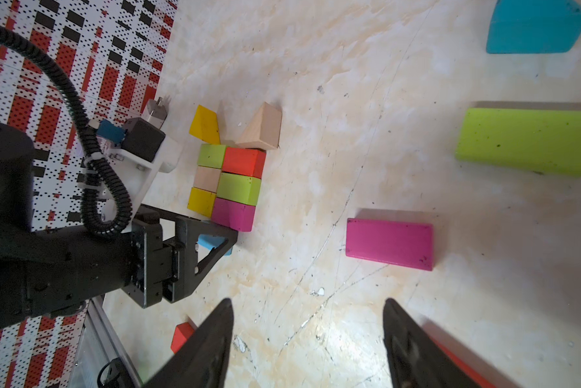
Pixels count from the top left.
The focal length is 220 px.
### Scanning the photo from top to bottom, do you reach the loose magenta block near x=388, y=244 after the wood wedge near x=262, y=127?
yes

### Scanning the picture left to right like English text, which would you reach first, the loose magenta block near x=388, y=244 or the teal wedge near x=535, y=24?
the loose magenta block

### Suppose the camera faces due south. Is the loose magenta block near x=388, y=244 on the east or west side of the wood wedge near x=262, y=127?
west

### Starting at the camera, which would the arm touch after the shorter straight move, the teal wedge near x=535, y=24 or the wood wedge near x=262, y=127?
the teal wedge

### With the camera turned upside down around its lens axis, which side of the wood wedge near x=262, y=127 would the teal wedge near x=535, y=24 be on, left or right?
left

